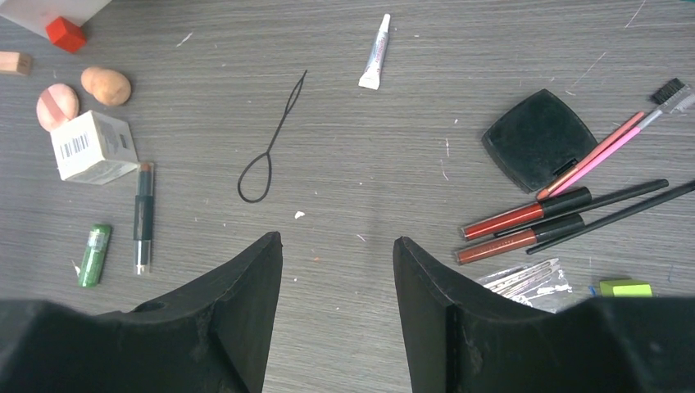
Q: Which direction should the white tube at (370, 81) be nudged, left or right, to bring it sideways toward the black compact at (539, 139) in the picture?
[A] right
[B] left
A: A
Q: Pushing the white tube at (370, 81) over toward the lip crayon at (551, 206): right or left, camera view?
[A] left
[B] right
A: B
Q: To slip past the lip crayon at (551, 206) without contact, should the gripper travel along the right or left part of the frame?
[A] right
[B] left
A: B
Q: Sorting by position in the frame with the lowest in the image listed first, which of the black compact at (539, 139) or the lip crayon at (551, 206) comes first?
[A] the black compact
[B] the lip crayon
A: B
